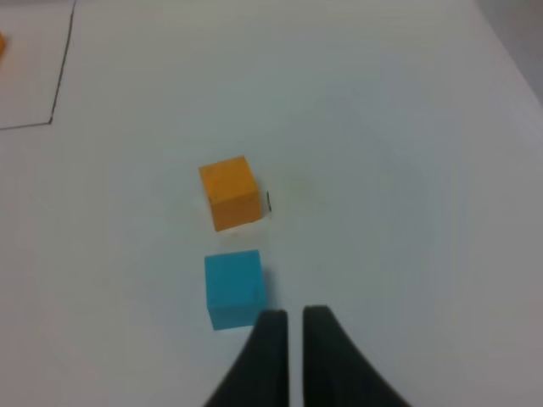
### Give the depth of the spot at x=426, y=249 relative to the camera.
~16.2 inches.

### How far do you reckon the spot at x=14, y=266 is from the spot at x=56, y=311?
~2.3 inches.

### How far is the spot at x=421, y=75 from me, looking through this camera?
~21.4 inches.

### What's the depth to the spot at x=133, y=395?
~13.6 inches.

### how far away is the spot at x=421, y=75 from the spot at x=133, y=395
~16.2 inches.

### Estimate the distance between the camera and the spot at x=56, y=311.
~15.1 inches.

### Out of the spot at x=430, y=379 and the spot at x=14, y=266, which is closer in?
The spot at x=430, y=379.

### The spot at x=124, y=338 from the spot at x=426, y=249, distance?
~9.4 inches.

